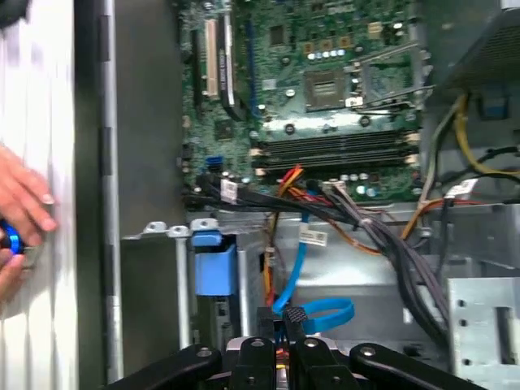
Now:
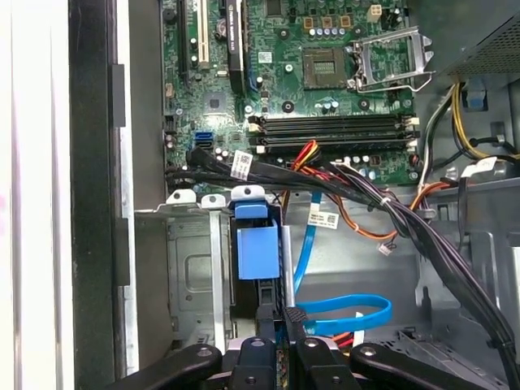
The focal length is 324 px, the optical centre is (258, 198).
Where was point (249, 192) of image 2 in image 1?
[205, 224]
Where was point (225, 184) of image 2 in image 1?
[219, 206]
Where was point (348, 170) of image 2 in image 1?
[336, 190]
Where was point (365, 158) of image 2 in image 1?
[363, 175]
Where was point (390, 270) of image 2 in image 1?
[396, 285]
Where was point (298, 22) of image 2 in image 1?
[299, 48]
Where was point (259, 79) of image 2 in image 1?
[261, 106]
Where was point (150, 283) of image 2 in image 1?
[162, 289]
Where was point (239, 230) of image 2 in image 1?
[197, 254]
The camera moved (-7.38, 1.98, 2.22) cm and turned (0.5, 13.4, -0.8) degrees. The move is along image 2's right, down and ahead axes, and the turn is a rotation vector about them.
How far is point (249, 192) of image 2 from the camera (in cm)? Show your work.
Same point in image 1: (205, 224)
Lens distortion: small
Corrected for the turn = (205, 224) rotated by (-0.5, -13.4, 0.8) degrees = (122, 227)
Shift in x = 122 - 249 = -127 px
Pixels from centre = 122 - 258 = -136 px
Depth = (focal length × move right - pixels from centre × move ahead) / shift = (324 × (-7.38) - (-136) × 2.22) / (-127) = (-2391.12 - (-301.92)) / (-127) = -2089.2 / (-127) = 16.5 cm
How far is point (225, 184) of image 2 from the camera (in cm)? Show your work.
Same point in image 1: (219, 206)
Lens distortion: small
Corrected for the turn = (219, 206) rotated by (-0.5, -13.4, 0.8) degrees = (138, 208)
Shift in x = 138 - 225 = -87 px
Pixels from centre = 138 - 258 = -120 px
Depth = (focal length × move right - pixels from centre × move ahead) / shift = (324 × (-7.38) - (-120) × 2.22) / (-87) = (-2391.12 - (-266.4)) / (-87) = -2124.72 / (-87) = 24.4 cm
